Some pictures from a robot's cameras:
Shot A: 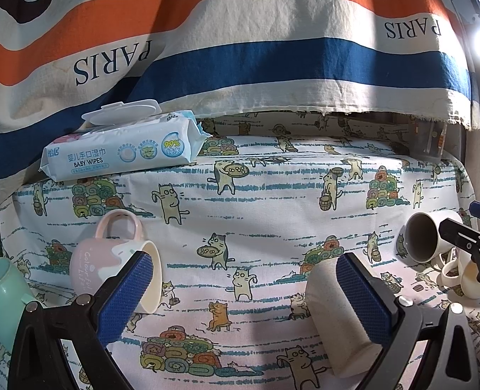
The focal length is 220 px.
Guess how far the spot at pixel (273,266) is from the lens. It's roughly 28.1 centimetres from the lens.
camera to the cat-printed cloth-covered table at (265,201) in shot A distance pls Estimated at 25.4 centimetres.
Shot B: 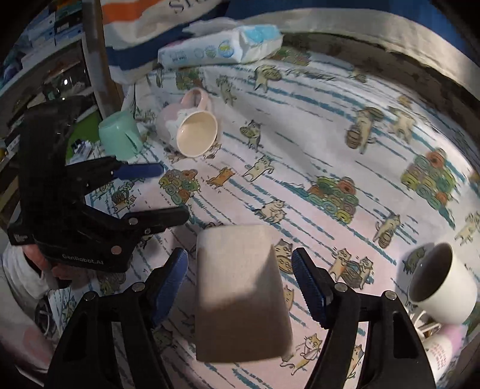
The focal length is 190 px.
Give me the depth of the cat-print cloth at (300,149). The depth is 22.4 centimetres.
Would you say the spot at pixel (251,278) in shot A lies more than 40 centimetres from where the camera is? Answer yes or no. no
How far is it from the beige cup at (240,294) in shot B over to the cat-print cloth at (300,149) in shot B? Around 19.1 centimetres, point to point.
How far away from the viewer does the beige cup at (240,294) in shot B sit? About 10.0 centimetres from the camera.
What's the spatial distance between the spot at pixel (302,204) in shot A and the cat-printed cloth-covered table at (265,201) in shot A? Around 4.8 centimetres, point to point.
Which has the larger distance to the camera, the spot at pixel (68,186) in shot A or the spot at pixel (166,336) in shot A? The spot at pixel (68,186) in shot A.
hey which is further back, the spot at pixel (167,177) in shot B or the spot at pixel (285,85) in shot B The spot at pixel (167,177) in shot B, it's more distant.
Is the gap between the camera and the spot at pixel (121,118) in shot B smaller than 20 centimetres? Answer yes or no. no
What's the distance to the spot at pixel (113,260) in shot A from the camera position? About 18.2 centimetres from the camera.
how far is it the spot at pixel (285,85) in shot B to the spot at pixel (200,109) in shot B About 14.8 centimetres.
